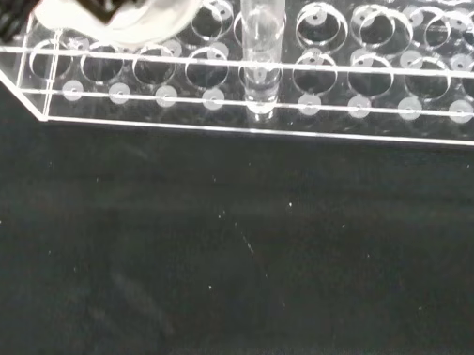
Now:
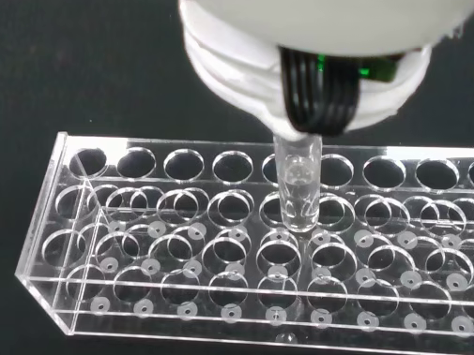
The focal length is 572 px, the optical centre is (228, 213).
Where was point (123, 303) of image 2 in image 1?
[97, 84]
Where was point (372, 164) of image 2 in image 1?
out of view
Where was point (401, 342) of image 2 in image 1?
[393, 127]
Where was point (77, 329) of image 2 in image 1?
[51, 114]
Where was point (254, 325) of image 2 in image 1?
[237, 110]
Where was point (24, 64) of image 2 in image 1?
out of view
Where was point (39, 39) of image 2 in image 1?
out of view
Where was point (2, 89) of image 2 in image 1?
out of view
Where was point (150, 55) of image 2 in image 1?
out of view
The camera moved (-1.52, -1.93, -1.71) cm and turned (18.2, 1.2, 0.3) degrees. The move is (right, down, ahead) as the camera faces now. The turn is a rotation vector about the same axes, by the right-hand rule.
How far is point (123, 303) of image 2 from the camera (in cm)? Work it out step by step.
In image 1: (97, 84)
Lens distortion: small
Without the rotation = (97, 84) rotated by (-18.2, -1.2, -0.3) degrees = (87, 269)
Parallax in x = 87 − 123 = -36 px
Pixels from centre = 87 − 228 = -141 px
Depth = (focal length × move right − pixels from centre × move ahead) ÷ parallax = (572 × (-1.52) − (-141) × (-1.71)) ÷ (-36) = (-869.44 − 241.11) ÷ (-36) = -1110.55 ÷ (-36) = 30.8 cm
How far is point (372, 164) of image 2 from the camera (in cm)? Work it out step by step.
In image 1: out of view, so can't triangulate
Depth by eye ≈ 29.5 cm
